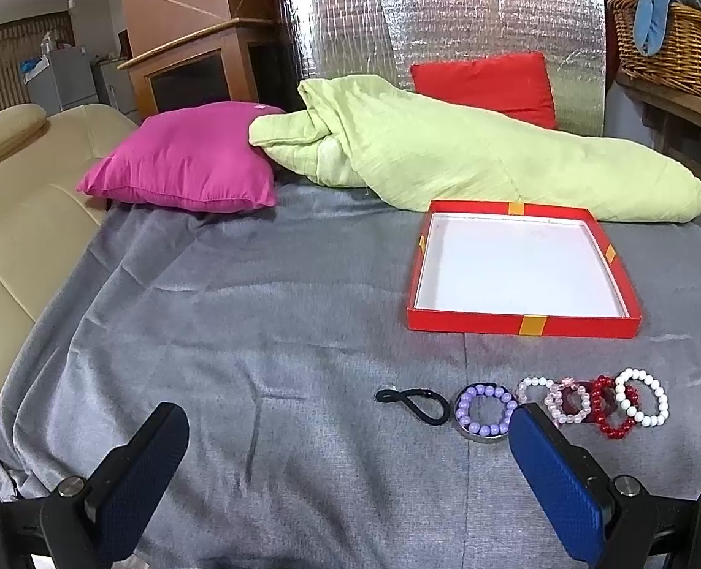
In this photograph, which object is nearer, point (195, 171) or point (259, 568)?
point (259, 568)

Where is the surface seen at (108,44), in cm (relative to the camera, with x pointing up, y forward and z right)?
(324.5, 346.8, -319.3)

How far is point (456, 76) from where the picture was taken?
0.950 meters

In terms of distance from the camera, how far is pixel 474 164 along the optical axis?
1.871 ft

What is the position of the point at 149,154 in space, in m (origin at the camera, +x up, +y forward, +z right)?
(0.248, 0.606, -0.375)

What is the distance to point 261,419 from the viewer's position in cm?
33.4

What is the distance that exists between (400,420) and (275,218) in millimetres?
501

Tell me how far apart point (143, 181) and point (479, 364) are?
640 millimetres

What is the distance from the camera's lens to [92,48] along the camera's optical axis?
326.2 centimetres

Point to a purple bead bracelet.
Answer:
[485, 411]

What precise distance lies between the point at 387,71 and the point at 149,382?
1.066 m

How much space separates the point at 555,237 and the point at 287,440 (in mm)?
460

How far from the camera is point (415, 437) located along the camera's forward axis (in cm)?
29.8

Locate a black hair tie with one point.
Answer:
[417,408]

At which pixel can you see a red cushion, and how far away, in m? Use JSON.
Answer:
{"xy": [488, 83], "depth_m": 0.924}

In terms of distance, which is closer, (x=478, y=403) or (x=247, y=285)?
(x=478, y=403)

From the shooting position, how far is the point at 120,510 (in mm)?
62

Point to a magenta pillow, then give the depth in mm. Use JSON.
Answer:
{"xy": [181, 160], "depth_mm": 626}

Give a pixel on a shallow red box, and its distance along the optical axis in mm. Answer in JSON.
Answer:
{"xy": [525, 328], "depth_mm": 359}

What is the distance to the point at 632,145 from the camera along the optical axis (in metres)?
0.559

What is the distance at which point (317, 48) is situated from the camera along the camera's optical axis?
3.342 feet

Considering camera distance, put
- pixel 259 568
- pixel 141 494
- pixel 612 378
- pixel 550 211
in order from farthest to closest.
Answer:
pixel 550 211
pixel 612 378
pixel 259 568
pixel 141 494
